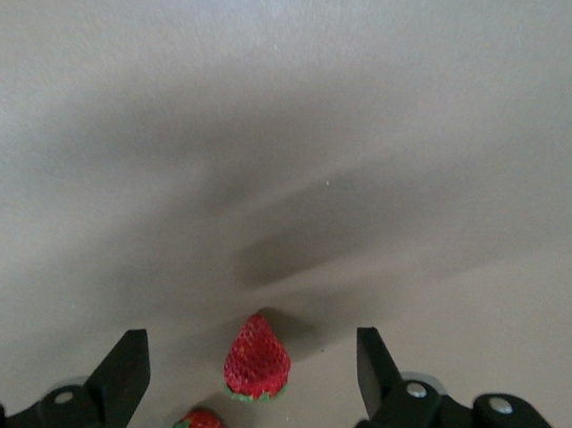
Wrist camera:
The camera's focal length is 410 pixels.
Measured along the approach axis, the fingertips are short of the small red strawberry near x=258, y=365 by 0.7 inches.
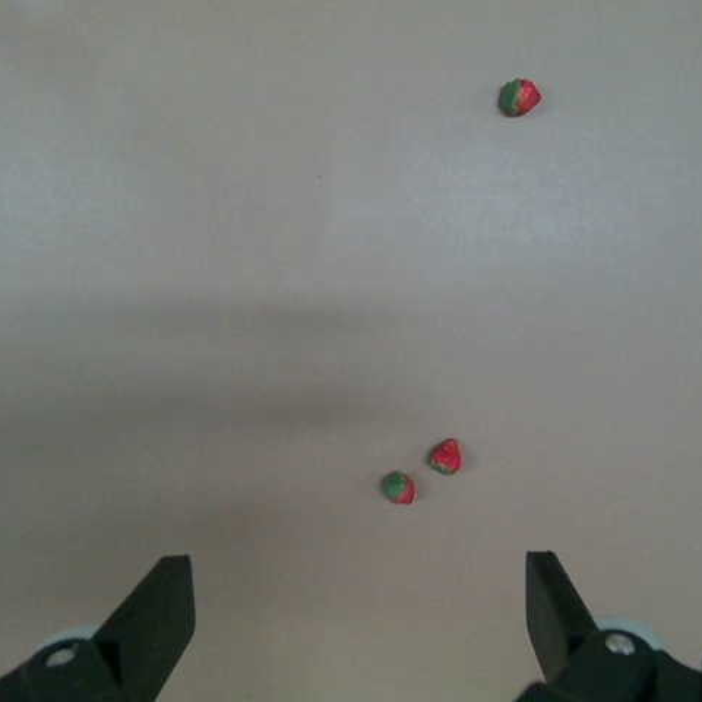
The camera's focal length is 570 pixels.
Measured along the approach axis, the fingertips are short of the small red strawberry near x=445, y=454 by 16.9 inches.
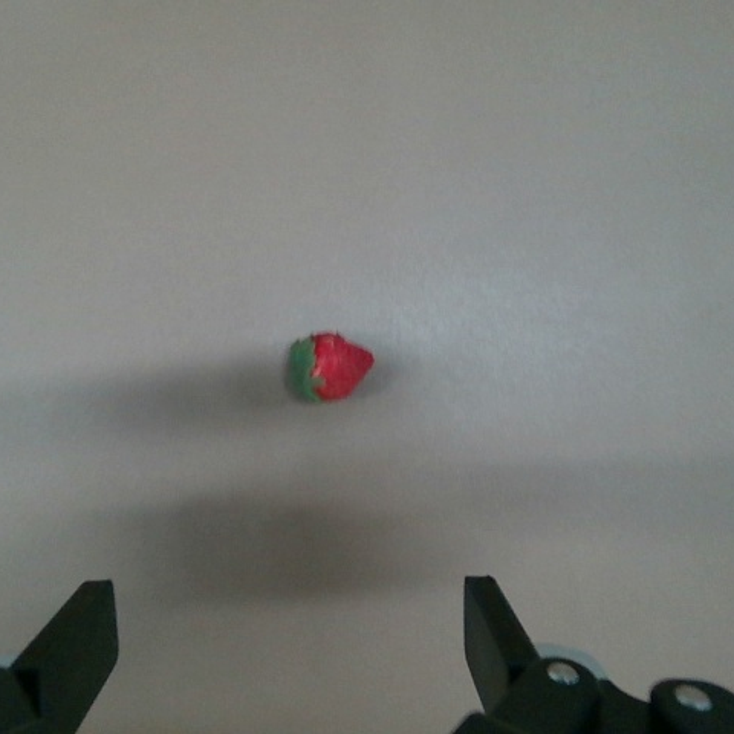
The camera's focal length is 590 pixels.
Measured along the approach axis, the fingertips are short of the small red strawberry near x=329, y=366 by 4.2 inches.
